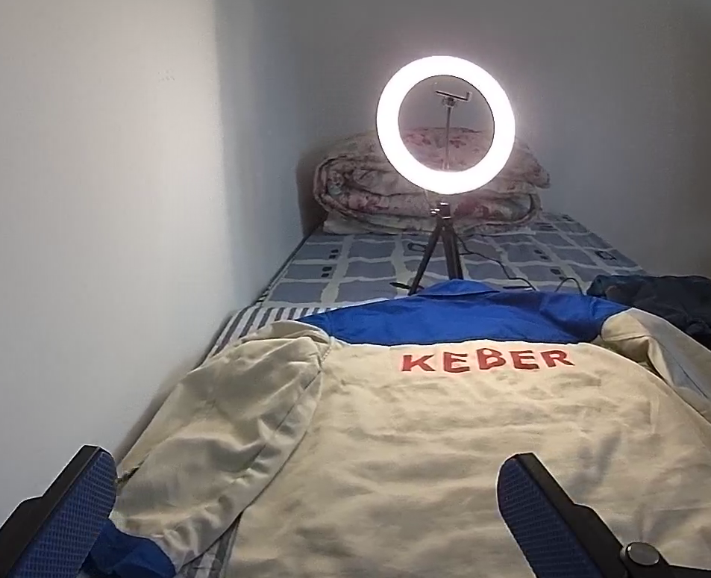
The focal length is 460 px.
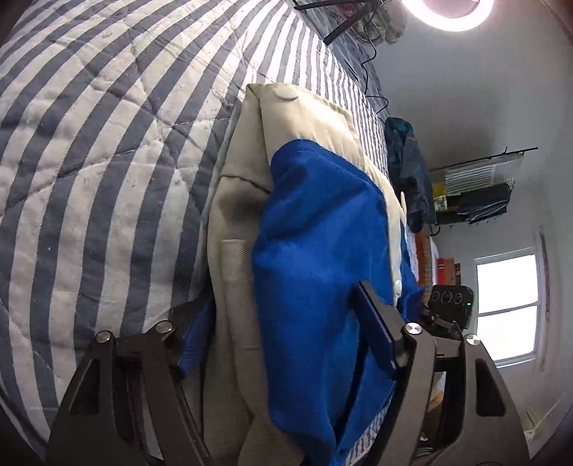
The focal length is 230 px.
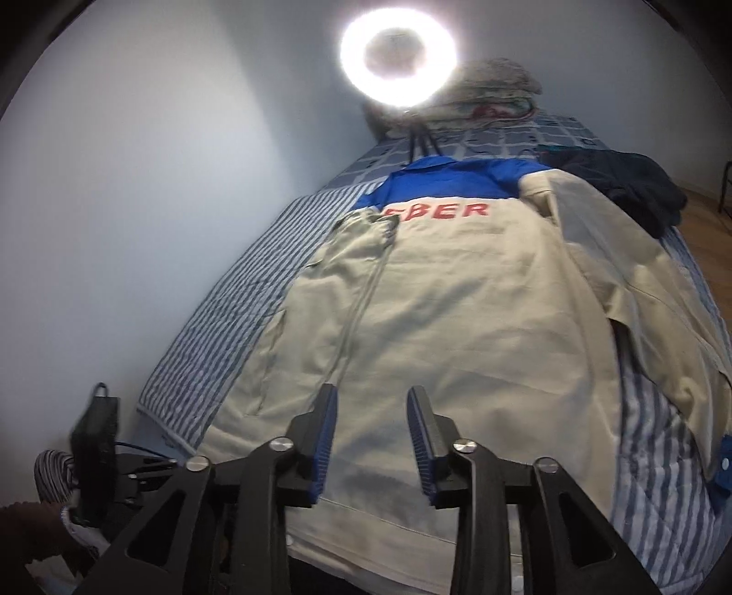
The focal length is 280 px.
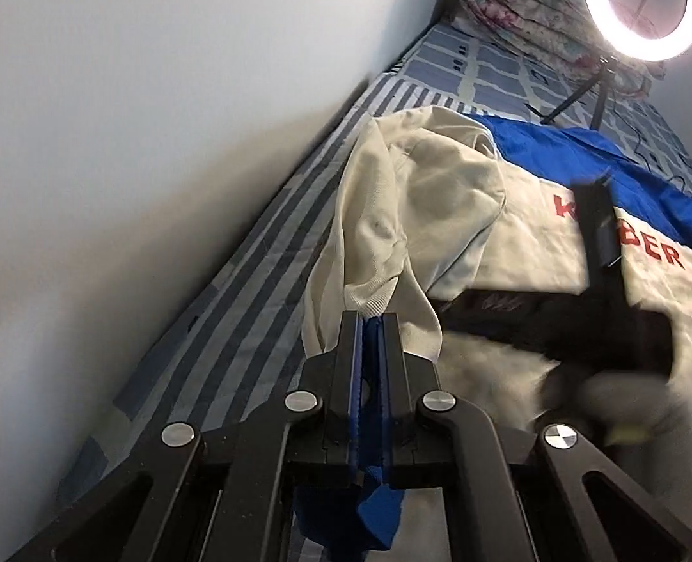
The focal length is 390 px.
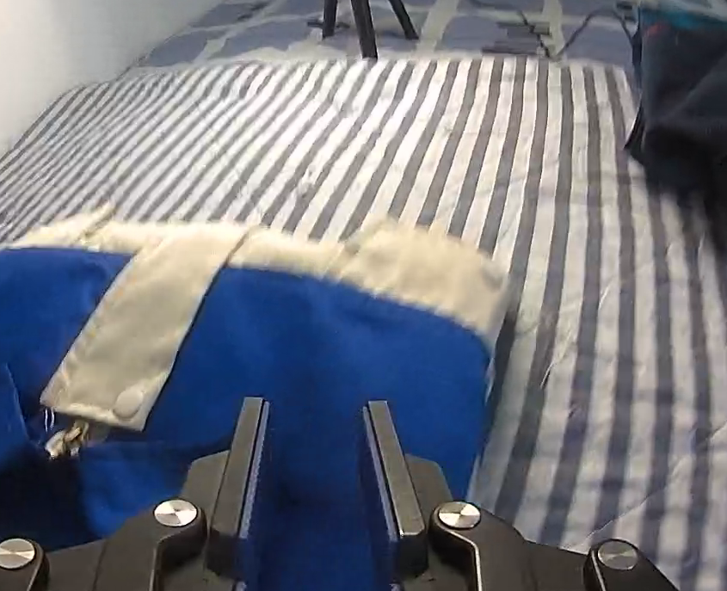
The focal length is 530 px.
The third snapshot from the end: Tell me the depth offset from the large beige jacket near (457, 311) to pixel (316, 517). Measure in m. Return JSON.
{"value_m": -0.11}
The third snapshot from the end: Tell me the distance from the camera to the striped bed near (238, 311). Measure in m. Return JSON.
{"value_m": 0.50}
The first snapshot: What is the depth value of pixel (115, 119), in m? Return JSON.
{"value_m": 0.47}
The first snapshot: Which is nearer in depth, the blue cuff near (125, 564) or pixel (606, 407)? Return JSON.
{"value": "blue cuff near (125, 564)"}
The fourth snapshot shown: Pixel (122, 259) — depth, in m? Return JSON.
{"value_m": 0.21}
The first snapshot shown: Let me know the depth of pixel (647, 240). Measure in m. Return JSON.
{"value_m": 1.82}
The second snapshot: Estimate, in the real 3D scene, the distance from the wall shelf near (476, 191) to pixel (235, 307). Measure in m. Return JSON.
{"value_m": 2.90}
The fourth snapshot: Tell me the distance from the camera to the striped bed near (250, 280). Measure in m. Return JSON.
{"value_m": 0.31}
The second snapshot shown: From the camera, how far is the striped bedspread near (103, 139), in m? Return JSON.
{"value_m": 0.07}
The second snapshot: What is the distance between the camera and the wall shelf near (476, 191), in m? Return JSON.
{"value_m": 1.89}
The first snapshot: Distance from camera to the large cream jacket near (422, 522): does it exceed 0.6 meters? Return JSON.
{"value": false}
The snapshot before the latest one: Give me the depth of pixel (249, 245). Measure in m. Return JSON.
{"value_m": 0.33}
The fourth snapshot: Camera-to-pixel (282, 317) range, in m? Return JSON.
{"value_m": 0.29}
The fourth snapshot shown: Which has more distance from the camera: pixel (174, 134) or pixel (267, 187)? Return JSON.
{"value": "pixel (267, 187)"}
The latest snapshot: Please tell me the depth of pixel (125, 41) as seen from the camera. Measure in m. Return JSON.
{"value_m": 0.75}
